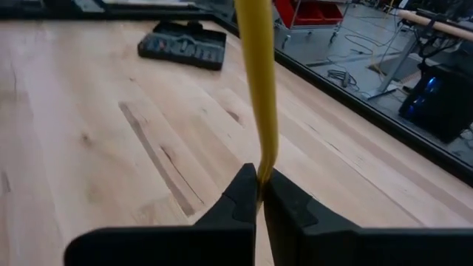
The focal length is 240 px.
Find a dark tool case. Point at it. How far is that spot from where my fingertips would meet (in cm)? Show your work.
Where the fingertips would meet: pixel (261, 175), depth ≈ 10.9 cm
Dark tool case: pixel (188, 44), depth ≈ 47.5 cm
Forward = object depth - fingertip depth = 47.5 - 10.9 = 36.6 cm
Right of the fingertips ≈ -10.9 cm
Down from the fingertips ≈ -19.6 cm
Distance = √(forward² + right² + down²) = √(36.6² + (-10.9)² + (-19.6)²) = 42.9 cm
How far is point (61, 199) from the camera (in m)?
0.206
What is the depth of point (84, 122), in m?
0.283
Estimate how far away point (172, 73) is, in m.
0.414
